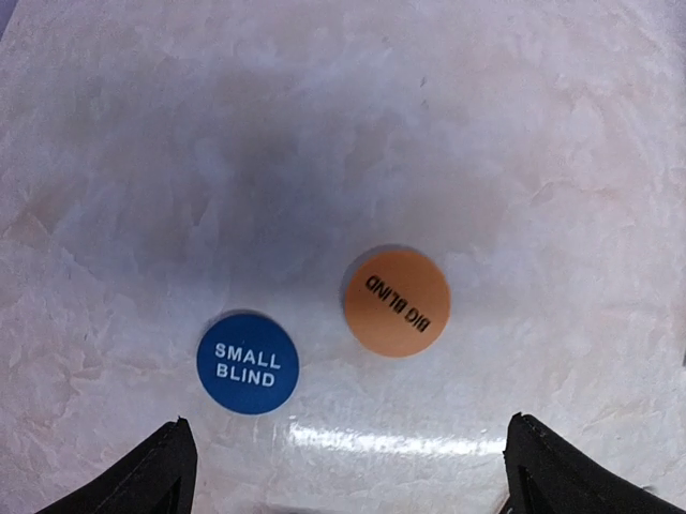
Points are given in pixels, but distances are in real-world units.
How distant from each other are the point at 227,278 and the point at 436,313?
0.318ft

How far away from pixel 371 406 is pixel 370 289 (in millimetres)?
57

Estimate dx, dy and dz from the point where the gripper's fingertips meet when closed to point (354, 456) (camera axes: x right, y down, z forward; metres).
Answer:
(0.004, 0.048, 0.077)

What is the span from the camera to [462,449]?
173 mm

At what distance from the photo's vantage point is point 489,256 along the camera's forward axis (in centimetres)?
17.2

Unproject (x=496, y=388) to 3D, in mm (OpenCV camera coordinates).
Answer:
(77, 66, 173)

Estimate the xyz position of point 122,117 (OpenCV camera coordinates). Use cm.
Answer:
(-11.5, -7.3, 16.4)

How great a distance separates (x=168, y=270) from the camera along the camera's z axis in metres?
0.167

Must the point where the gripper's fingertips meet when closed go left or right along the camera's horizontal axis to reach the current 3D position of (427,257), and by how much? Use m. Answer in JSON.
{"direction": "right", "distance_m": 0.037}

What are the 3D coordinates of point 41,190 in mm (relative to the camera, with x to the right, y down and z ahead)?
(-170, -38, 163)

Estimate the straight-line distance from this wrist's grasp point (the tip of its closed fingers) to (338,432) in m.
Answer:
0.084

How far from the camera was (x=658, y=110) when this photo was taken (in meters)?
0.175

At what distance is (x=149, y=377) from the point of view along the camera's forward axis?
167 mm

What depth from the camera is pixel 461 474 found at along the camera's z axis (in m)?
0.173

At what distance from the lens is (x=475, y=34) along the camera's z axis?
0.170 metres

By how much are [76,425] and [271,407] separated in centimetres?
12.3

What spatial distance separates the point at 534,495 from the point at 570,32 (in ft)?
0.775

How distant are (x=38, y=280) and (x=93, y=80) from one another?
0.379ft

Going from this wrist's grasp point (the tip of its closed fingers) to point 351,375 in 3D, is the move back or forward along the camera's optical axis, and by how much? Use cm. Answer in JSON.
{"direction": "forward", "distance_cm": 7.6}

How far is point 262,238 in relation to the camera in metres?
0.168

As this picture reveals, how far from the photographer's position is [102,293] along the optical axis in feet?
0.543

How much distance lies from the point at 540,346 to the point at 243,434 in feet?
0.513
